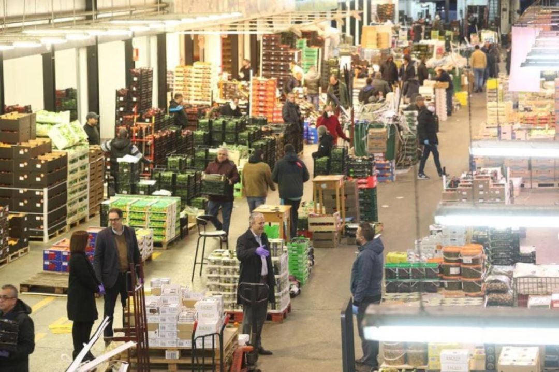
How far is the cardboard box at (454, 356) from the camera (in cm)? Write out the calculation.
Opposite edges: (439, 356), (469, 356)
True span ~ 29.8 cm
Apparent span = 469 - 439 = 30 px
Focal length ~ 1170 px
Distance from the camera = focal length * true span / apparent span = 1170 * 29.8 / 30 = 1162.2 cm
